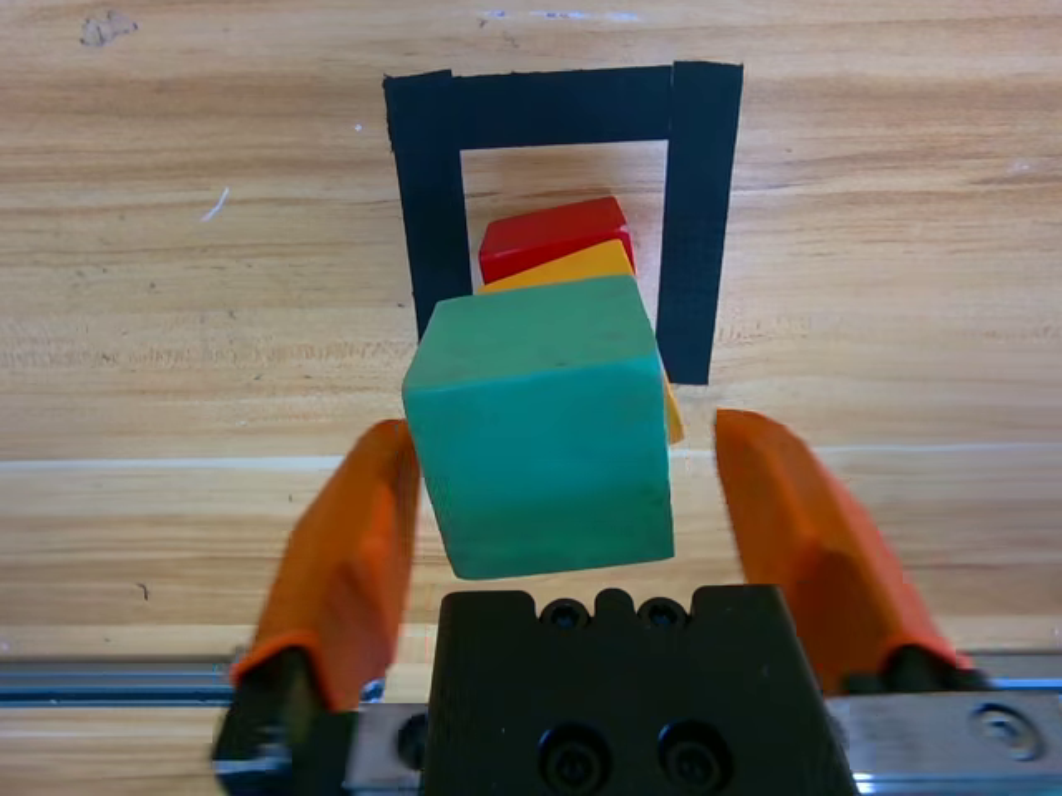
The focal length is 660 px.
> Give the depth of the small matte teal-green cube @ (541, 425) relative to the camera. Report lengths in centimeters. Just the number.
10.9
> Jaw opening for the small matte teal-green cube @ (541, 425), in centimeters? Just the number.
4.2
